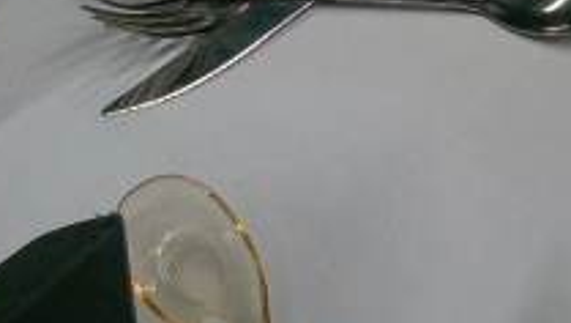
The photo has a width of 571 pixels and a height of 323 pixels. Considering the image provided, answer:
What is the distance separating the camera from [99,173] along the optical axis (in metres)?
0.164

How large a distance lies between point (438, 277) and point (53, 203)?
0.321ft

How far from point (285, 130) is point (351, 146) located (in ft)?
0.064

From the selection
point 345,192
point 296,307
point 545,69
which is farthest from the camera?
point 545,69

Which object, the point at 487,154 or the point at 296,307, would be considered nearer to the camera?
the point at 296,307

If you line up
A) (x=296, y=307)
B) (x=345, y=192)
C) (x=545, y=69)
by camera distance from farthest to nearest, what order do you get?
(x=545, y=69), (x=345, y=192), (x=296, y=307)

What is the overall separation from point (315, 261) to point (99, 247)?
7.4 centimetres

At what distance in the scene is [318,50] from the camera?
0.641 feet

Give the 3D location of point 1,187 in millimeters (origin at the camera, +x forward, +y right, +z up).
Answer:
(161, -71, -7)

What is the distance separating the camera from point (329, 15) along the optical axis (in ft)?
0.680

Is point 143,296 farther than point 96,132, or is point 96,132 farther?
point 96,132

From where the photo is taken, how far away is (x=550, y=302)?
135mm

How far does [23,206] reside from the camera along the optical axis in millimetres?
157

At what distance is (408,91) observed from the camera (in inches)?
7.19

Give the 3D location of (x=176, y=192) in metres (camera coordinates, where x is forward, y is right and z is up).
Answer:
(0.158, -0.027, -0.008)

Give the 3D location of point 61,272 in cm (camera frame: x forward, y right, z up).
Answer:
(7.2, -2.6, -1.3)

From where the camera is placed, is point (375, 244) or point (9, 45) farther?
point (9, 45)

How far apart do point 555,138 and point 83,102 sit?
13.9 cm

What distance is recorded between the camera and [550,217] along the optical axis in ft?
0.496

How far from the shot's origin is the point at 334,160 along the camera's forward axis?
0.542 feet

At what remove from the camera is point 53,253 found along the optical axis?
0.077m

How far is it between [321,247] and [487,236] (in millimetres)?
43

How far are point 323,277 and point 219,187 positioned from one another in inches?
1.50
